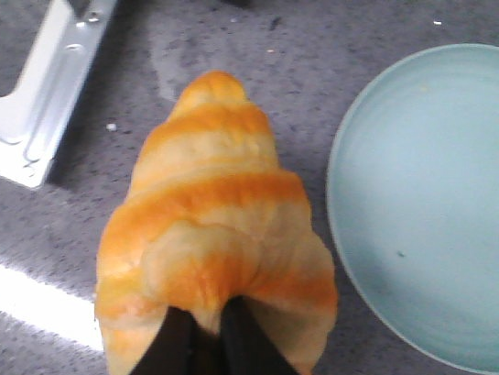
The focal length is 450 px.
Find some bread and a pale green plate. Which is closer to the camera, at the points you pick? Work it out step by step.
Bread: pixel (211, 225), depth ≈ 12.0 cm
Pale green plate: pixel (414, 167), depth ≈ 29.9 cm
Compare the depths: 12.0 < 29.9
Closer to the camera: bread
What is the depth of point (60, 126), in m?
0.251
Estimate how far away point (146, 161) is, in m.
0.136
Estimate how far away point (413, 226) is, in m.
0.295
